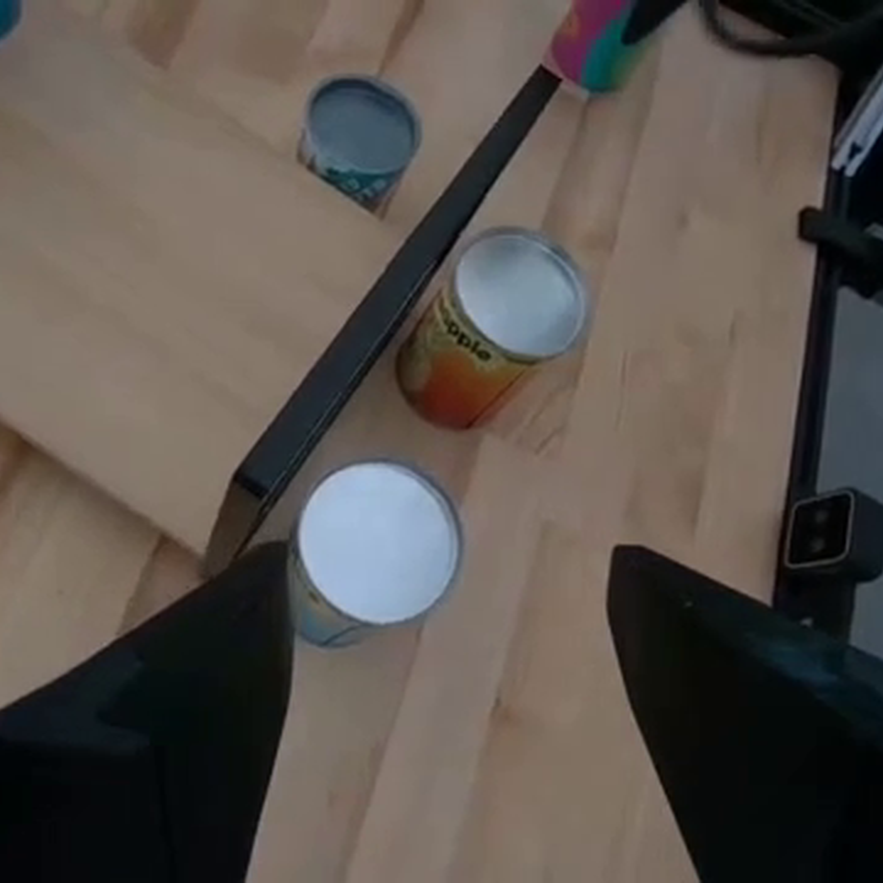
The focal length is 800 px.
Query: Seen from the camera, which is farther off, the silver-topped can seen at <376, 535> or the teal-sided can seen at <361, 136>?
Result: The teal-sided can.
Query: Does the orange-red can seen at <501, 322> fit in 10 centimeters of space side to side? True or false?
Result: True.
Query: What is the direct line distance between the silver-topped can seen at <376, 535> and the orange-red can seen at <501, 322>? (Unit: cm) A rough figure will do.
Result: About 12 centimeters.
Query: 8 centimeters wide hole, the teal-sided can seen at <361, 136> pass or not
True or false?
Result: True.
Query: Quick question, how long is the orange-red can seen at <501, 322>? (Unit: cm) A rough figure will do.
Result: About 11 centimeters.
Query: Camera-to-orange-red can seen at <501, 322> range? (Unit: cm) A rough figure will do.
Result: About 36 centimeters.
